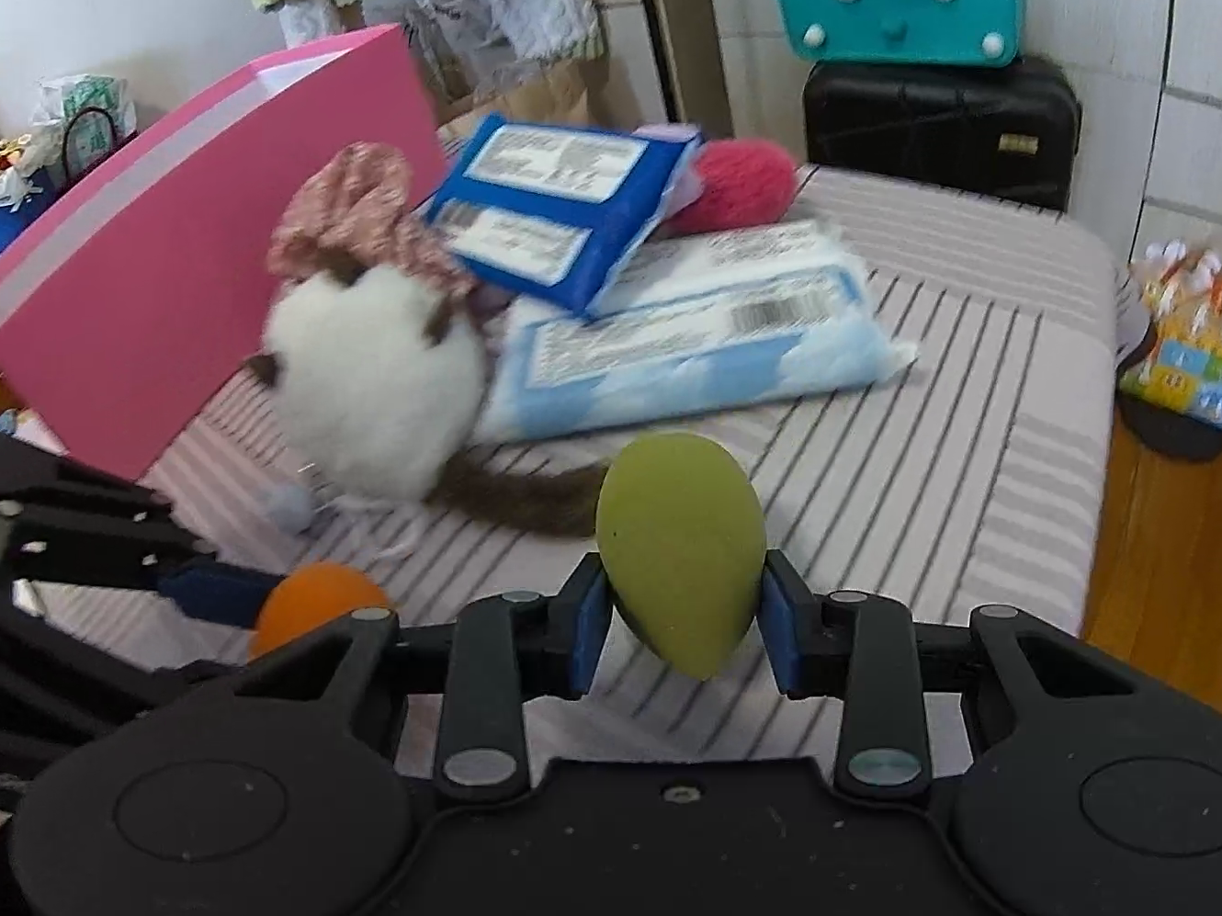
In the camera's view, which way would the orange sponge at (x=318, y=593) need to slide to line up with the red fluffy ball at (x=746, y=178): left or right?

right

If something moved straight from the lens to each object at the same pace, which trip, to the green egg-shaped sponge at (x=680, y=518) or the red fluffy ball at (x=746, y=178), would be slower?

the red fluffy ball

To swap the places of the green egg-shaped sponge at (x=680, y=518) and the orange sponge at (x=318, y=593), which way in the image must the green egg-shaped sponge at (x=680, y=518) move, left or right?

left

Advising a photographer using on-camera flash on two matching objects: which risks being underexposed, the green egg-shaped sponge at (x=680, y=518) or the red fluffy ball at (x=746, y=178)?

the red fluffy ball

